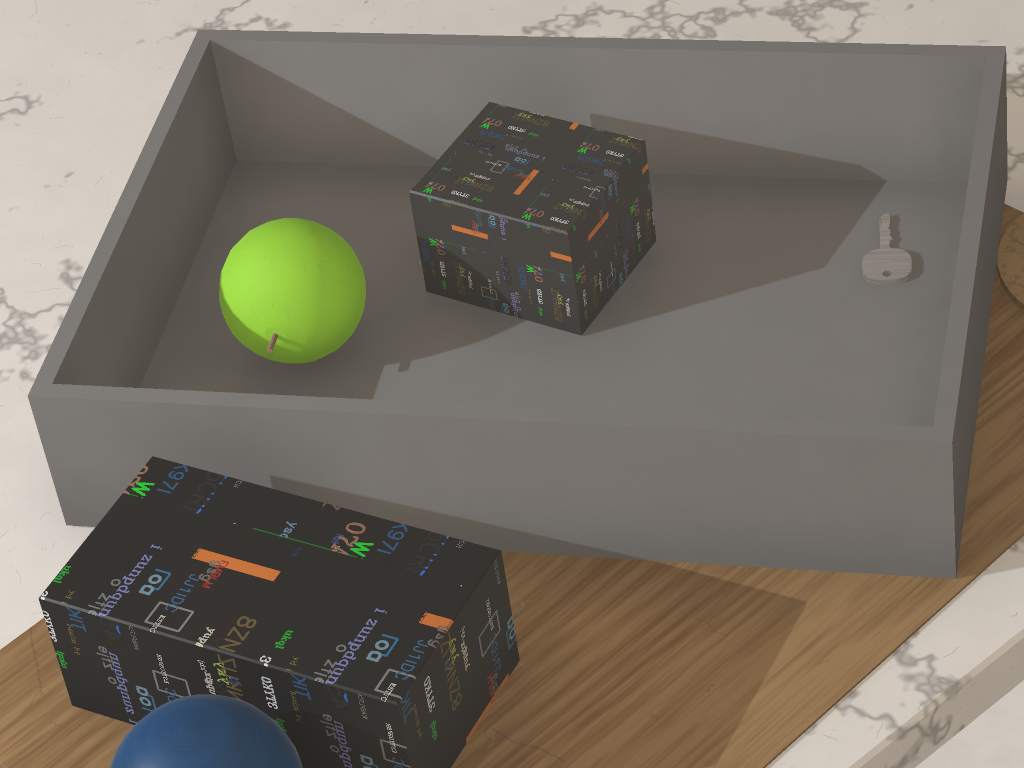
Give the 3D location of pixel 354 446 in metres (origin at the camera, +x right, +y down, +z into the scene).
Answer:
(-0.064, 0.025, 1.235)

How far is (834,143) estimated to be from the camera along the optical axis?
140.0 cm

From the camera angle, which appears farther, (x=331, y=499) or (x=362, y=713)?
(x=331, y=499)

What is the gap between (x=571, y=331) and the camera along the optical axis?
1352mm

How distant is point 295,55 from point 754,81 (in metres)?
0.218

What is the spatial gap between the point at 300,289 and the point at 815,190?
0.256 m

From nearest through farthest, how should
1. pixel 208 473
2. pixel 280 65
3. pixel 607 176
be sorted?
pixel 208 473 < pixel 607 176 < pixel 280 65

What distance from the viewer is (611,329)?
1.352 metres

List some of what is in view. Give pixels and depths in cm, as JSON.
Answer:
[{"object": "box", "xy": [534, 217], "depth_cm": 132.3}]

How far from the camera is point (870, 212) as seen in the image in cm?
139.3

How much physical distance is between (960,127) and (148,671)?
0.461m

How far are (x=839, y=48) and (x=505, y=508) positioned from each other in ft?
0.926

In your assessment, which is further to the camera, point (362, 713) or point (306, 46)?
point (306, 46)

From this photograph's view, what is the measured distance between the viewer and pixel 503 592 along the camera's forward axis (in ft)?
3.875

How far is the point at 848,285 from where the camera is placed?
4.449ft

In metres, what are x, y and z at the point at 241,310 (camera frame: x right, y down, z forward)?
(-0.118, -0.032, 1.325)

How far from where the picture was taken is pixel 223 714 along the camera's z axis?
43.74 inches

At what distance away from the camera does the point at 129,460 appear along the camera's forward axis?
1267 millimetres
